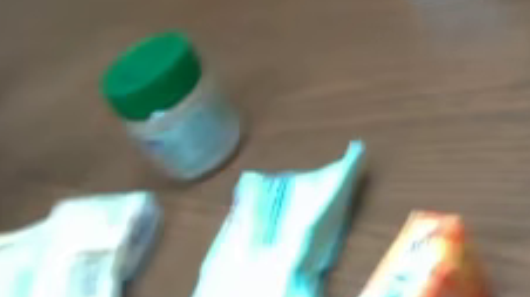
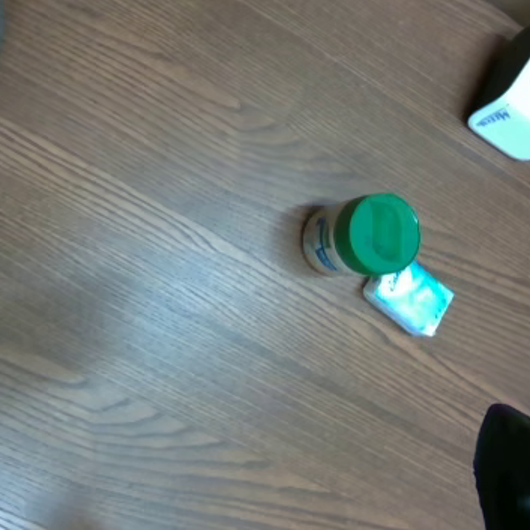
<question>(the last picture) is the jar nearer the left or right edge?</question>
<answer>Right</answer>
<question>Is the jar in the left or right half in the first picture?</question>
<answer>Left</answer>
